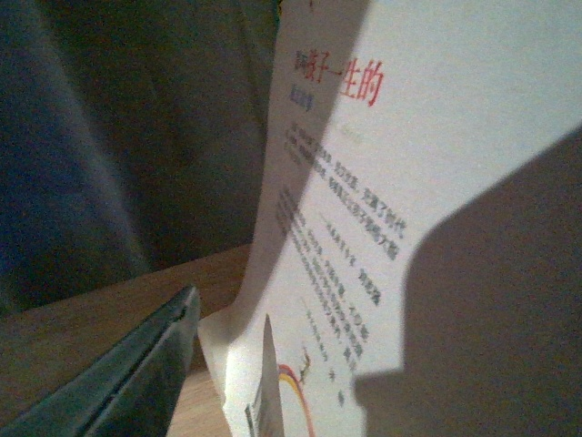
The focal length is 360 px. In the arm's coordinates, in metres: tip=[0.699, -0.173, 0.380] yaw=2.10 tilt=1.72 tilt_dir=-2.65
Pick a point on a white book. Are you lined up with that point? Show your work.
White book: pixel (400, 182)
Where the gripper would land, going straight down: (322, 300)
Error right in the picture ≈ 0.019 m
Error up in the picture ≈ -0.018 m (as if seen from straight overhead; perspective puts the point's pixel above the landing spot)
Picture right, in the arm's axes = (cos(yaw), sin(yaw)) = (cos(2.10), sin(2.10)) = (-0.505, 0.863)
Picture up, in the arm's axes = (-sin(yaw), cos(yaw)) = (-0.863, -0.505)
Move = error right × picture right + error up × picture up = 0.019 × (-0.505, 0.863) + (-0.018) × (-0.863, -0.505) = (0.006, 0.025) m
New position = tip + move = (0.699, -0.173) + (0.006, 0.025) = (0.705, -0.148) m
Distance to move = √(0.006² + 0.025²) = 0.026 m
Lined up (within 0.02 m)? 0.026 ≥ 0.02, so no
